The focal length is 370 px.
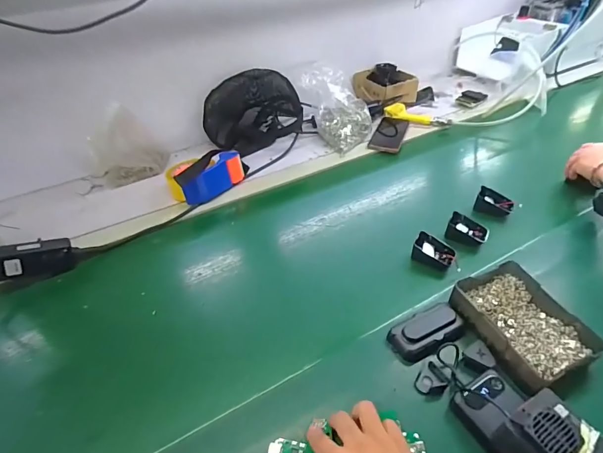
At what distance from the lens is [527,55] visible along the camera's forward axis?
1.037 m

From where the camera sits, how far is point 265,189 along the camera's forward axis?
0.867 m

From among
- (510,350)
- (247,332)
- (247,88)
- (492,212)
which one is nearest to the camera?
(510,350)

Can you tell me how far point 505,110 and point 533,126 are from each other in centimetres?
24.1

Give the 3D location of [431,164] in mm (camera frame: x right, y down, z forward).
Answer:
(354, -169, 1012)

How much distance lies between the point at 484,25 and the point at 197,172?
1139 millimetres

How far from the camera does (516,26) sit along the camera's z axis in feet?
4.064

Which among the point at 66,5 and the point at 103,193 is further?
the point at 103,193

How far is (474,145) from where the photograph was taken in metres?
1.039

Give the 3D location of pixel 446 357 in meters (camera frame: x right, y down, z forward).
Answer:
(0.189, 0.170, 0.486)

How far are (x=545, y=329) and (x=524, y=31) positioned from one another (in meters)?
1.123

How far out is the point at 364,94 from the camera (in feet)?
3.552

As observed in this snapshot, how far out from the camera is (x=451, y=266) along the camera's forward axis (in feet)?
2.035

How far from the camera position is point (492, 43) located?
126.1cm

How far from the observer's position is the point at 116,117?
0.862 m

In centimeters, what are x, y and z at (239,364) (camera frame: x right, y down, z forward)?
(-18.8, 41.8, 113.0)

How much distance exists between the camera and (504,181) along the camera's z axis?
1.269 m

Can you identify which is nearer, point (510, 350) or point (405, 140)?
point (510, 350)

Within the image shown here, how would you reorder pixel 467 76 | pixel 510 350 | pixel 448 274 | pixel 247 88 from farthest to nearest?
pixel 467 76, pixel 247 88, pixel 448 274, pixel 510 350

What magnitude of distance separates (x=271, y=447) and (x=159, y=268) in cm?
47.5

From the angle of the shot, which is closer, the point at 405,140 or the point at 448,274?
the point at 448,274

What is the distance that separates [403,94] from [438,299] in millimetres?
715

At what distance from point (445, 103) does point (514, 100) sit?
19.2cm
